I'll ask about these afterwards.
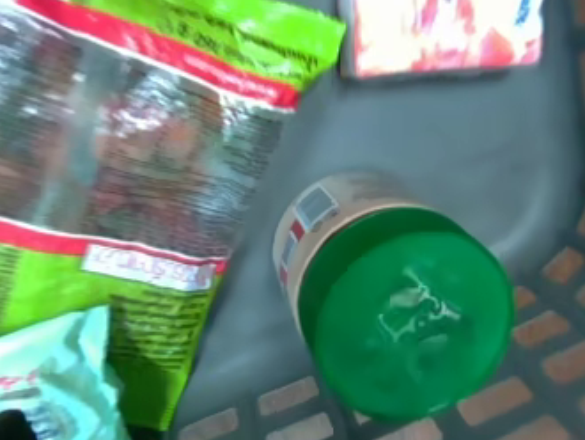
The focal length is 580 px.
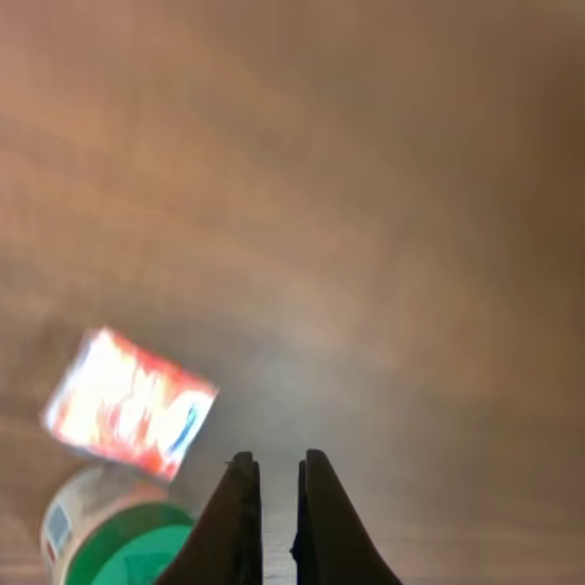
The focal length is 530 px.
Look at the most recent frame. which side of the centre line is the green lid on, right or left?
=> Left
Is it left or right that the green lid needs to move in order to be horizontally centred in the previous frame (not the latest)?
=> Left
